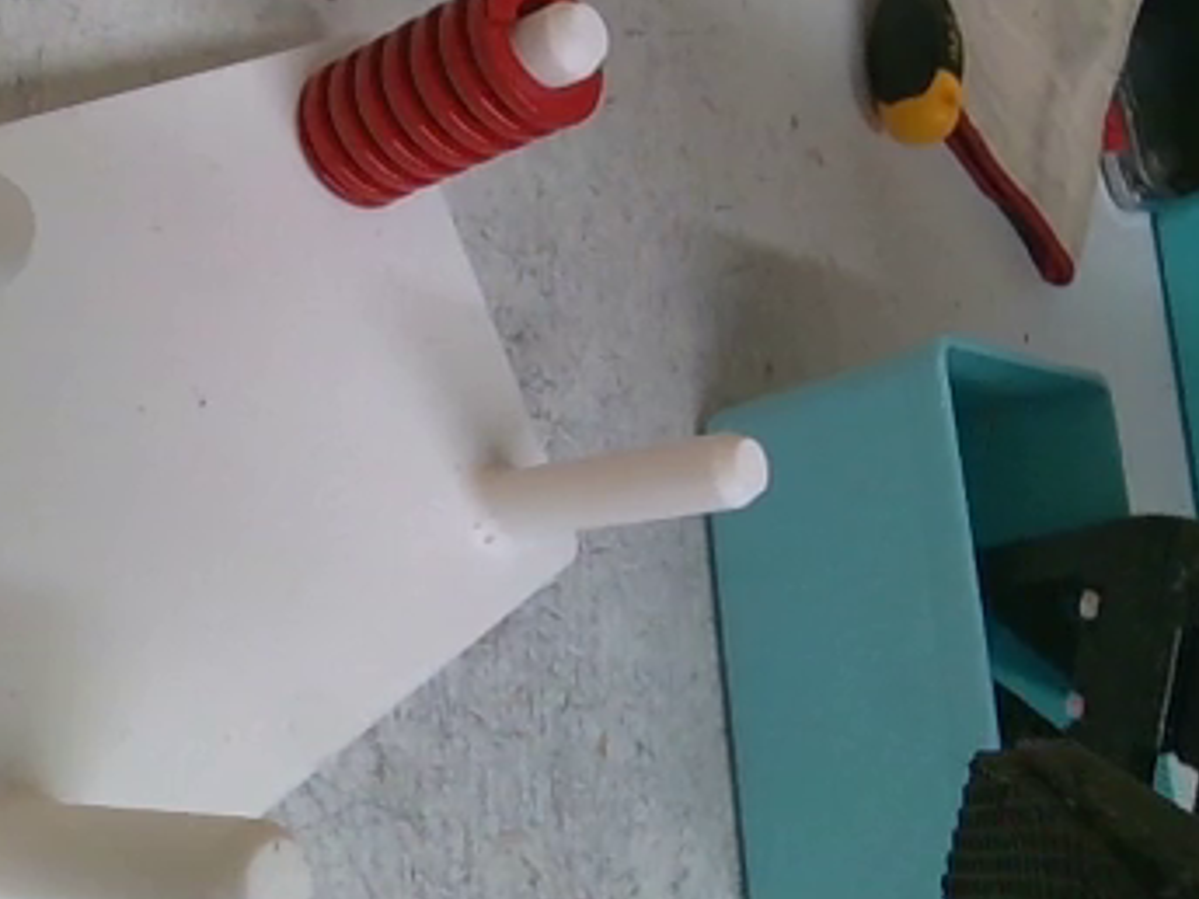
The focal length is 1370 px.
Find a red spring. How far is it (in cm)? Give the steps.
Position in the image: (447, 88)
Edge pixels: (415, 18), (477, 166)
Size in pixels = √((477 − 415)² + (166 − 18)²) = 160 px
Real size ≈ 2.8 cm
Depth = focal length × real size / size in pixels = 1370 × 2.8 / 160 = 24.0 cm
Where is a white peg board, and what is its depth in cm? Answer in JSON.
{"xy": [99, 500], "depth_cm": 21.2}
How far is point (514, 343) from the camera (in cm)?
31.6
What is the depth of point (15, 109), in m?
0.234
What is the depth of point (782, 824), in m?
0.316
